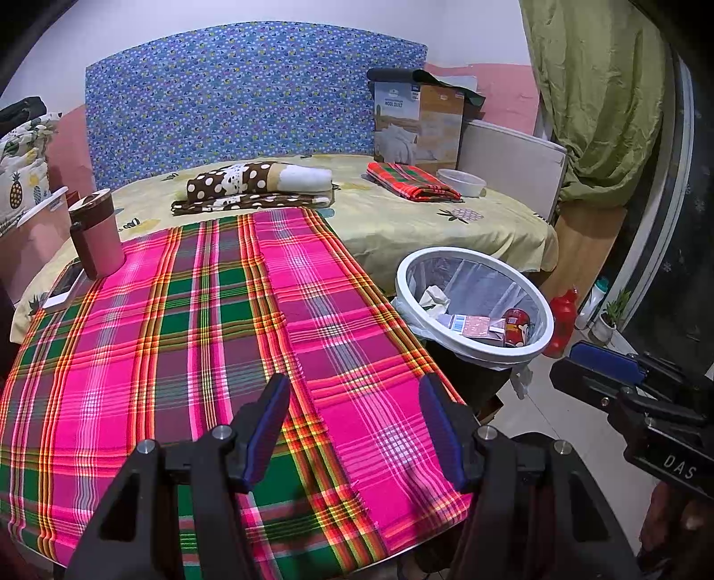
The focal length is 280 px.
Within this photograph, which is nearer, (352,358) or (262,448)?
(262,448)

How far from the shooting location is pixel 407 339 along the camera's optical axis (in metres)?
0.28

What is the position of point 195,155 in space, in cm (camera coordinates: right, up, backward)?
(-80.6, 77.9, -107.8)

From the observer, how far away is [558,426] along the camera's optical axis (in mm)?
683

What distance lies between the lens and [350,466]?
0.17 m

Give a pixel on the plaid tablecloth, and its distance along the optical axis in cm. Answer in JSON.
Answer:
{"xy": [178, 338], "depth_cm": 24.9}

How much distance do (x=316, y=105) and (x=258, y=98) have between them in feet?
1.02

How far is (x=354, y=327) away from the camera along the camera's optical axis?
29.0cm

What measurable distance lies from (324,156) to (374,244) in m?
0.97

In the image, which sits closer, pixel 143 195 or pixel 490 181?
pixel 143 195

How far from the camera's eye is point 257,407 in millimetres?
89

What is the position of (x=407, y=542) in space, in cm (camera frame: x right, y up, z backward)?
(3.5, -15.3, -12.9)

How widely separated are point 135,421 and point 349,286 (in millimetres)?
283

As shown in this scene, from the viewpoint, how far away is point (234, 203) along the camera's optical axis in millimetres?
717

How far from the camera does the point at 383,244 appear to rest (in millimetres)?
662

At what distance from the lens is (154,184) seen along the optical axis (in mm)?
934

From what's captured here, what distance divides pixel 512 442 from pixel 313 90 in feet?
5.18

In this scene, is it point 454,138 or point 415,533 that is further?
point 454,138
